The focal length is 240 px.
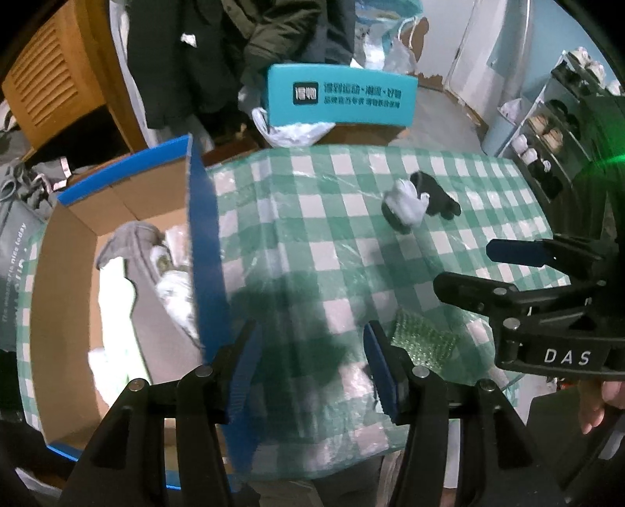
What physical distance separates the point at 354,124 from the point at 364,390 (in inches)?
20.19

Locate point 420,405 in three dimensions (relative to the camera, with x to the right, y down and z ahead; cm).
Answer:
(3.3, 4.4, 5.8)

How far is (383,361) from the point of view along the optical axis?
8.3 cm

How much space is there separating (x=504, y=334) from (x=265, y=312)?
0.696ft

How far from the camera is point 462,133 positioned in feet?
3.511

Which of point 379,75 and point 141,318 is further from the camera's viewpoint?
point 379,75

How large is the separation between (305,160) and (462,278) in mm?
277

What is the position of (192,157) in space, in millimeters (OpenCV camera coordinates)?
(-112, -100, 191)

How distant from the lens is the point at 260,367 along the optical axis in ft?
0.717

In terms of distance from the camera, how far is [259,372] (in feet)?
0.712

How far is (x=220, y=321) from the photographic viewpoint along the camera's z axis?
0.192m

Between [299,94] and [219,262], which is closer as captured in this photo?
[219,262]

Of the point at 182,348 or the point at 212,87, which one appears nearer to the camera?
the point at 182,348

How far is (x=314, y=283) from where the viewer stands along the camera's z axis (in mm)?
253

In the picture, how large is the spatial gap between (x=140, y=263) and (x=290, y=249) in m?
0.167

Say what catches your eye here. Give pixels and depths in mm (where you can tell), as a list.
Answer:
- green checked tablecloth (332,233): 287 mm
- teal box (340,95): 407 mm
- shoe rack (554,129)
- cardboard box (203,242)
- grey cloth (132,238): 209 mm
- light green pack (113,296): 180 mm

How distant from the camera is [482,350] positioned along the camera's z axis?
23.7 centimetres

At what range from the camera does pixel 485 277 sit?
0.293 metres
